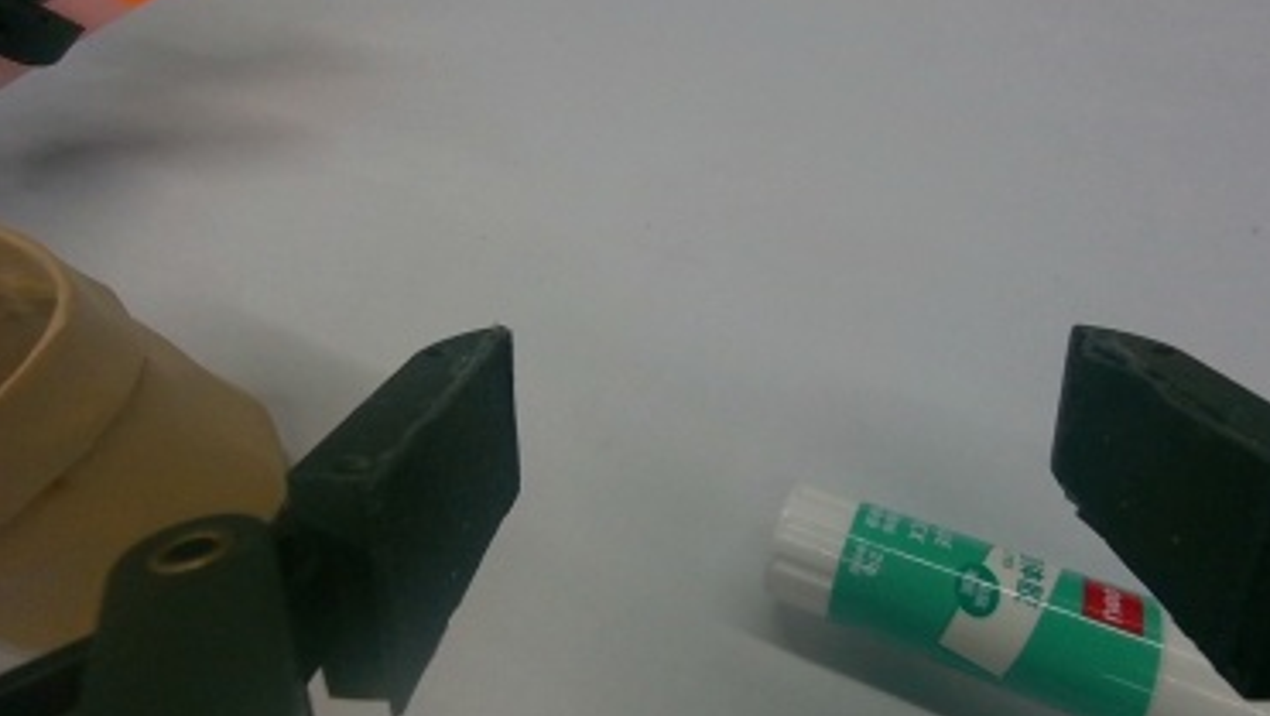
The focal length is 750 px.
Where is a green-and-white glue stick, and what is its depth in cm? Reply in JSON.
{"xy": [1018, 621], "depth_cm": 13.1}
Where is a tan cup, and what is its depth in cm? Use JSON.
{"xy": [135, 450], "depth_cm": 14.7}
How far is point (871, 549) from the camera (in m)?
0.142
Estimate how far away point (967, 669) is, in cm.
13.7
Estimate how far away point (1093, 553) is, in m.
0.162
